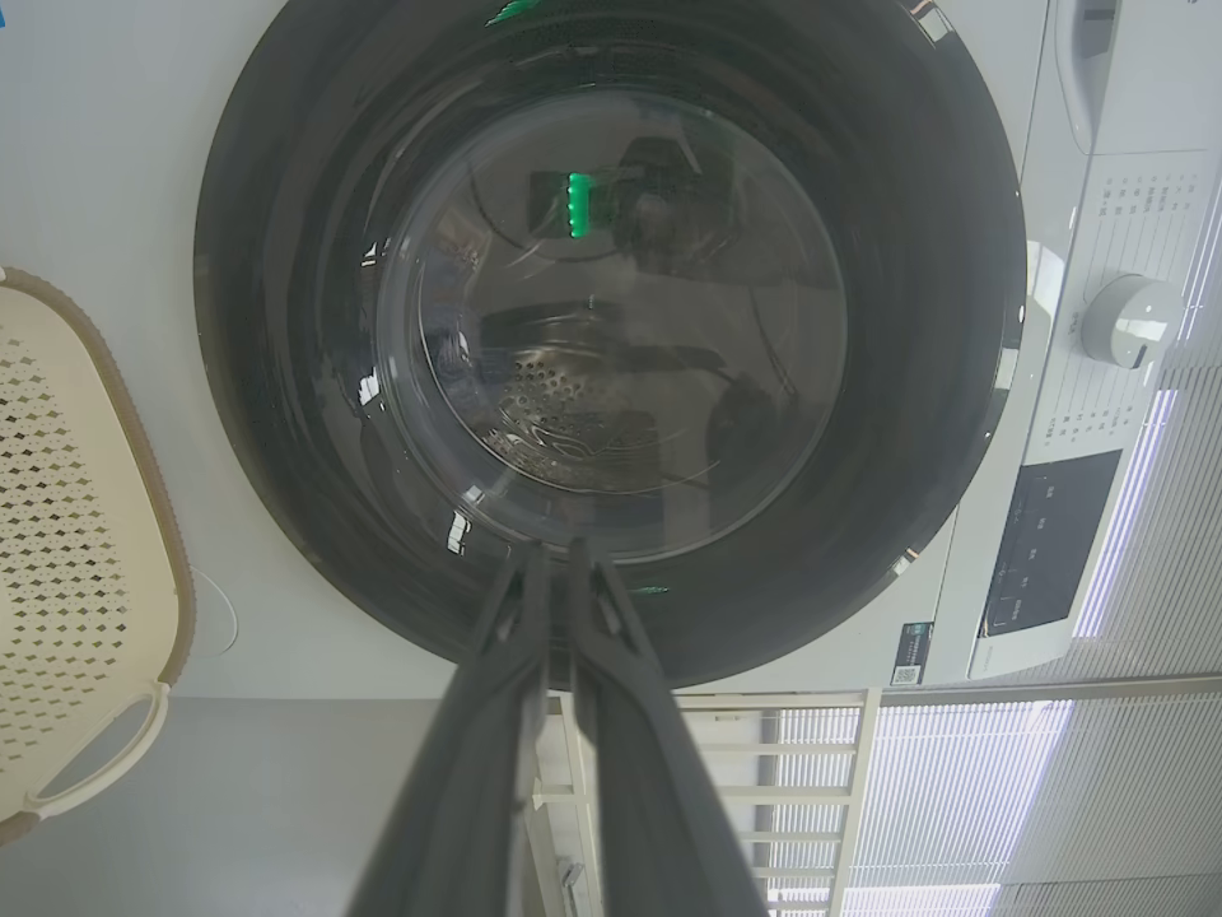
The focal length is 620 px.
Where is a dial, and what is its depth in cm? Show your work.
Location: (1130, 320)
Endpoints: (1117, 365), (1143, 276)
Size in the image = sqrt((1143 - 1117)^2 + (365 - 276)^2) = 93 px
Physical size: about 5.9 cm
Depth = focal length * physical size / size in the image = 620 * 5.9 / 93 = 39.3 cm
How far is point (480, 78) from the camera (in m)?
0.33
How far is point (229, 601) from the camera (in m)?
0.51
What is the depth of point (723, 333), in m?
0.40
